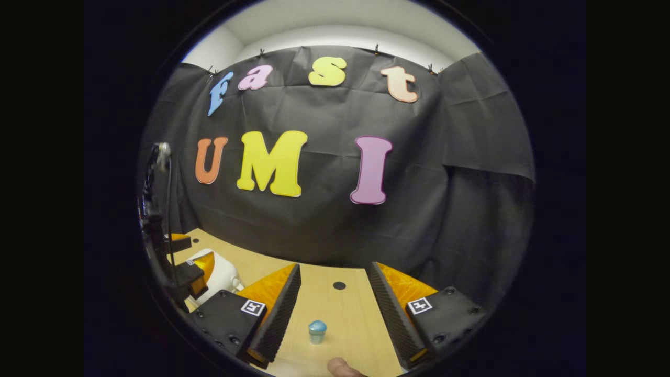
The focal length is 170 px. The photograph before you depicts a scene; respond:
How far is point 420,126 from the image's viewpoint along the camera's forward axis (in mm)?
657

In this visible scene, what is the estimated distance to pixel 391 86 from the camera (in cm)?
60.7

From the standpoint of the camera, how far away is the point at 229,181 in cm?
74.3

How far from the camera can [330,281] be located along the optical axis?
0.673 metres

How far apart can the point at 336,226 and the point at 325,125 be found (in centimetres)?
49.7

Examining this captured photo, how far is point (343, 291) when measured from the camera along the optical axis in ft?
2.026

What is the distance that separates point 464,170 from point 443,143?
187 millimetres

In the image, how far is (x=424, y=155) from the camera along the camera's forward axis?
0.699 metres

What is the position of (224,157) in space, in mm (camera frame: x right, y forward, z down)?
(-546, 719, -270)

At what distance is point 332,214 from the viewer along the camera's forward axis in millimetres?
741

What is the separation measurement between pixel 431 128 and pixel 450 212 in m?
0.496

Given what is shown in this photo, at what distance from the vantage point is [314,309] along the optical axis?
49.4 cm

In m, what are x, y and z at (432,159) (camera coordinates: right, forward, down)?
(0.483, 0.704, -0.242)

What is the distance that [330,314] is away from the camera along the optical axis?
18.86 inches

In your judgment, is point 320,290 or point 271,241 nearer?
point 320,290

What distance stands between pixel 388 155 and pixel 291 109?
0.483m

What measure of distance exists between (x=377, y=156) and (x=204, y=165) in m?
0.891

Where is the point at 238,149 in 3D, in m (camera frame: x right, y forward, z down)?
(-0.453, 0.708, -0.302)

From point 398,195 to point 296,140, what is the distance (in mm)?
519
